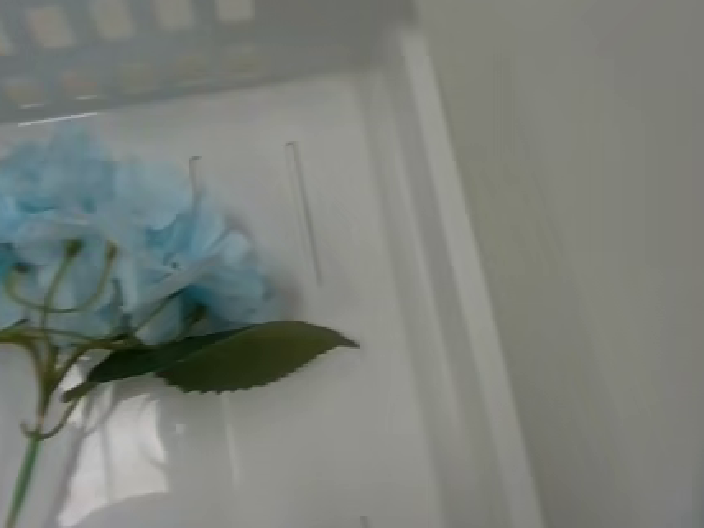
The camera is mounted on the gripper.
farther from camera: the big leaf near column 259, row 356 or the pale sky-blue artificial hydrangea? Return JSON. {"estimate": "big leaf"}
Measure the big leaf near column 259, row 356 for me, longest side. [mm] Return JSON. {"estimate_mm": 71}
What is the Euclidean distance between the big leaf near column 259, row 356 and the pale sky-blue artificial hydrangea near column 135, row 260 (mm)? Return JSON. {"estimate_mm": 73}
